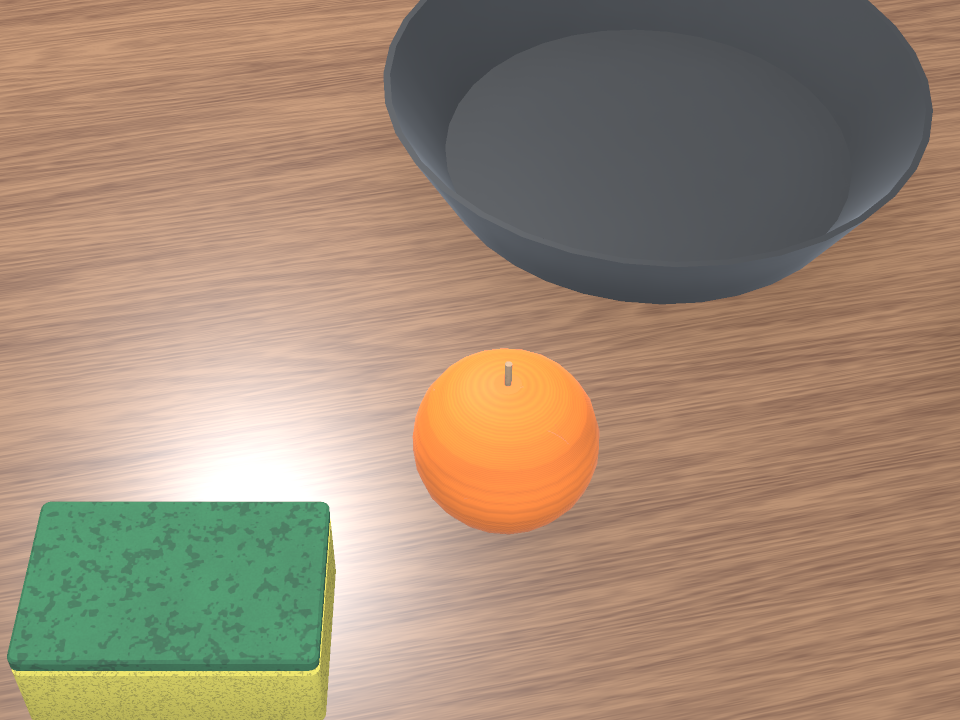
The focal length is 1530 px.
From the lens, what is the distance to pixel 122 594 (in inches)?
19.49

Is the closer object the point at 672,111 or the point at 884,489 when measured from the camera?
the point at 884,489

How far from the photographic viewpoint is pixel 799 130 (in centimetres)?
71.4

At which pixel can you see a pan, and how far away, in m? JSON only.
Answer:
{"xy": [659, 133], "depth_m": 0.712}

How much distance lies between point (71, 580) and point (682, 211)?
31.6 centimetres

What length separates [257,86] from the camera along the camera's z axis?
29.09 inches

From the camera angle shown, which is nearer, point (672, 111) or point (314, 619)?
point (314, 619)

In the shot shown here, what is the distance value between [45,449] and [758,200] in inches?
12.72

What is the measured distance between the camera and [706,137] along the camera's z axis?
0.710 meters

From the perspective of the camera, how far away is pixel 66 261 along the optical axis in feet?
2.152

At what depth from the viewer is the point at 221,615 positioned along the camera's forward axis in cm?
49.0

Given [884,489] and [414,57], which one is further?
[414,57]

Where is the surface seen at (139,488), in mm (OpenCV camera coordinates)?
(-128, 48, 574)

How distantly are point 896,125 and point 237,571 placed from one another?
361 mm

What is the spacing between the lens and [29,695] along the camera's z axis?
49.3 centimetres

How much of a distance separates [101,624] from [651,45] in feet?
1.364

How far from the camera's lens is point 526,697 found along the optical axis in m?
0.516

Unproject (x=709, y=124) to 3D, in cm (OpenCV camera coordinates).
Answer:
(10.8, -11.0, 71.6)
